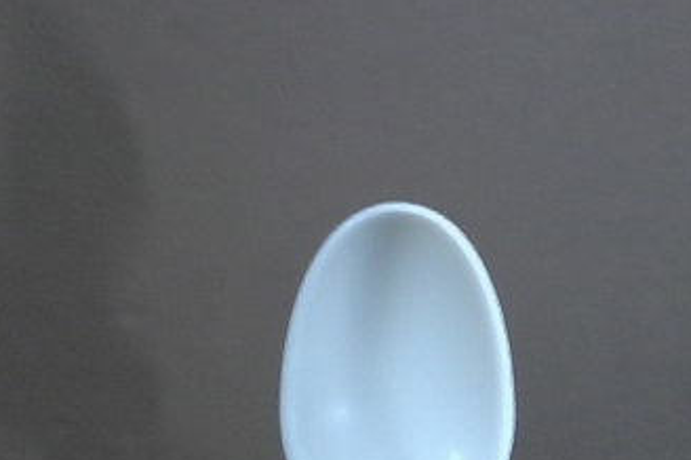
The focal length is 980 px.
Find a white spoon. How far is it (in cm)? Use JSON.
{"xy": [397, 363], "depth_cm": 15.3}
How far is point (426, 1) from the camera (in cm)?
23.2
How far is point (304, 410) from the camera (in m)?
0.149
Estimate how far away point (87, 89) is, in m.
0.225
